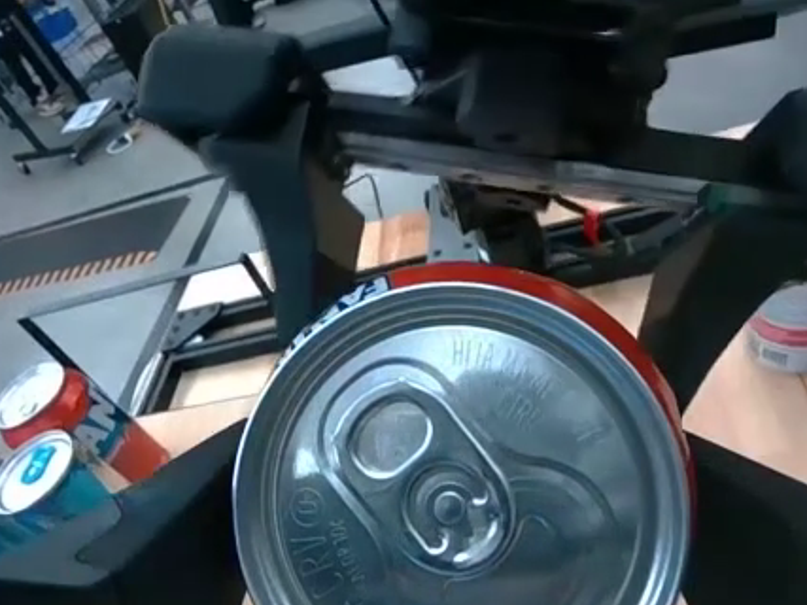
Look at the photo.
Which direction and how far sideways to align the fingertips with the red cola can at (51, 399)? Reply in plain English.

From here, 24.0 cm left.

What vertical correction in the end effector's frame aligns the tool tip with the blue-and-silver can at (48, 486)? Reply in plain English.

You'd move 12.7 cm down.

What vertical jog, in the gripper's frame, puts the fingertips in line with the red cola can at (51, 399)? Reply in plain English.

Move the gripper 11.8 cm down.

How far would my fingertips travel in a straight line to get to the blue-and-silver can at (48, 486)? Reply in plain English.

It's 29.5 cm.

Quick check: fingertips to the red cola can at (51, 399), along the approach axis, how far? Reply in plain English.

Looks like 26.4 cm.

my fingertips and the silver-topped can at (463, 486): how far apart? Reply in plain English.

I'd put it at 3.2 cm.

